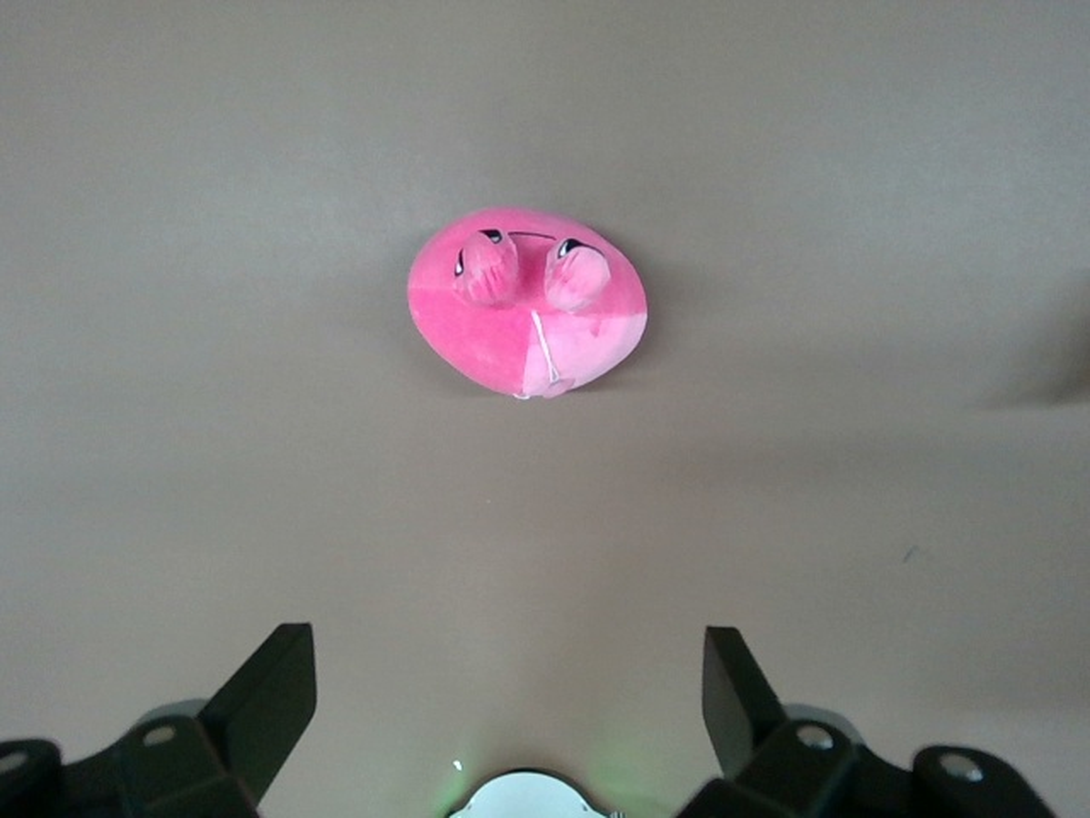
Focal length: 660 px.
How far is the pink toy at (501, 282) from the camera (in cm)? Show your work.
Actual span ≈ 17.2 cm
Opposite edges: (437, 234), (613, 366)
Span in the image = √((613 − 437)² + (366 − 234)²) = 220 px
Distance from the camera = focal length × actual span / span in the image = 660 × 17.2 / 220 = 51.6 cm
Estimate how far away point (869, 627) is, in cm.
65.6
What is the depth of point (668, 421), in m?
0.622
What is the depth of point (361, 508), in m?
0.658
